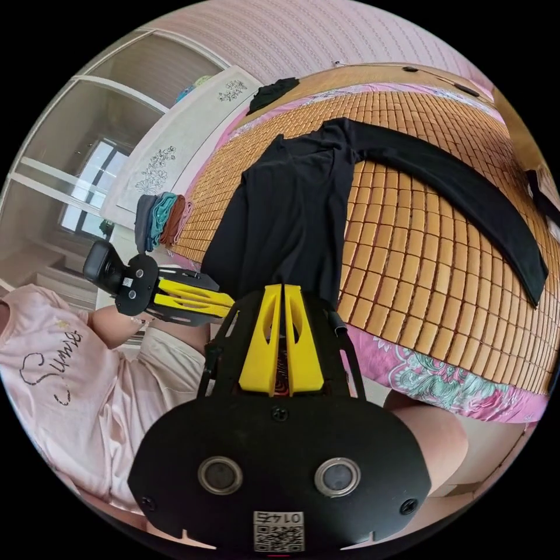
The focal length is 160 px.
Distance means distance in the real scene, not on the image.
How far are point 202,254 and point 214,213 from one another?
0.544 feet

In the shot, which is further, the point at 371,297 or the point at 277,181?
the point at 277,181

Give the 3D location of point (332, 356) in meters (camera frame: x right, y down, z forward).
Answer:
(0.024, 0.032, 0.068)

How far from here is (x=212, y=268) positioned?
43.6 centimetres

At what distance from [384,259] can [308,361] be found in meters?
0.207

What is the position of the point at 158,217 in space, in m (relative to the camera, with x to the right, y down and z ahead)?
(-0.587, -0.331, 0.621)

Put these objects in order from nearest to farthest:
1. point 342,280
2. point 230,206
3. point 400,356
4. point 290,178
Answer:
1. point 400,356
2. point 342,280
3. point 290,178
4. point 230,206

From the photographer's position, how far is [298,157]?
0.350 m

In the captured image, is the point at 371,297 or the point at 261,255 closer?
the point at 371,297

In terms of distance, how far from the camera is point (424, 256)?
0.172 meters

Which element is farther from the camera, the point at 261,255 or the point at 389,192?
the point at 261,255

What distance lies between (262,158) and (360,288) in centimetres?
50.1

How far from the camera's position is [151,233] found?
0.645 metres

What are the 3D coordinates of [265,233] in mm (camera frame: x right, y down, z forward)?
(-32, -113, 343)

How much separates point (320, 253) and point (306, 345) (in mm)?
210

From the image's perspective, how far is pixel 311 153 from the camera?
338mm

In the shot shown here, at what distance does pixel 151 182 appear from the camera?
793mm

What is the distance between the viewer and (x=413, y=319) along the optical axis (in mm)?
168

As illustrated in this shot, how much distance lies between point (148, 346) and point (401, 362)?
511 millimetres

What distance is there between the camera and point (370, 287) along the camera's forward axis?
0.211 metres

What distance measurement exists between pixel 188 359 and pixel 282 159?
571 millimetres

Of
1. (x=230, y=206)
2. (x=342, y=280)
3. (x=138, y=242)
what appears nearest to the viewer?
(x=342, y=280)

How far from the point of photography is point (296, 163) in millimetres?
340
